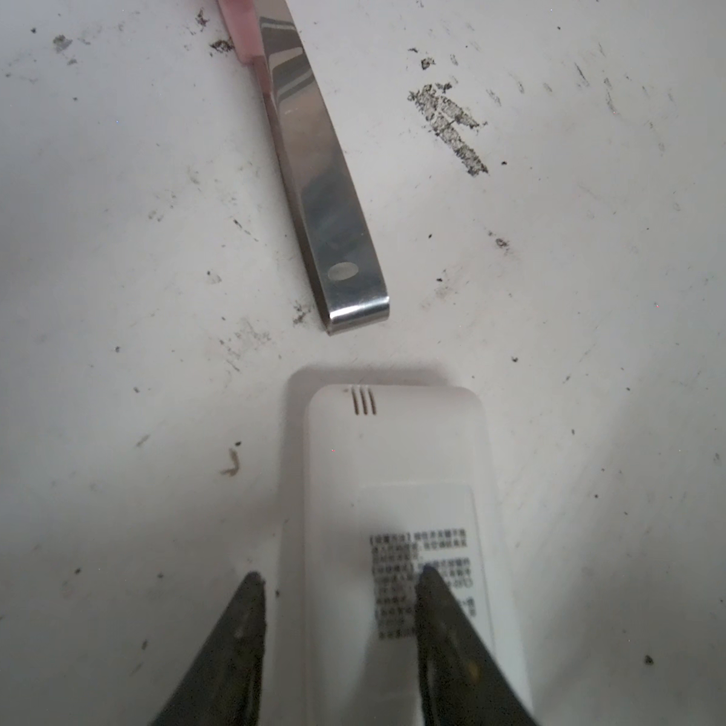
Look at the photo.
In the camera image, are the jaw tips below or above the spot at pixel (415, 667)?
In the camera image, the jaw tips are above the spot at pixel (415, 667).
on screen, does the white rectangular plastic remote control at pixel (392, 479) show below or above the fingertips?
In the picture, the white rectangular plastic remote control at pixel (392, 479) is above the fingertips.
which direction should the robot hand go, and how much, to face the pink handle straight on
I'd say 0.1 inches left and 2.7 inches up.
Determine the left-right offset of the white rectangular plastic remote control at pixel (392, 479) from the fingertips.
It's 0.6 inches right.
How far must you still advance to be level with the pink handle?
2.8 inches along the approach axis.
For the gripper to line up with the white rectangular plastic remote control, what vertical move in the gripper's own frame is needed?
Shift 0.5 inches up to line up.
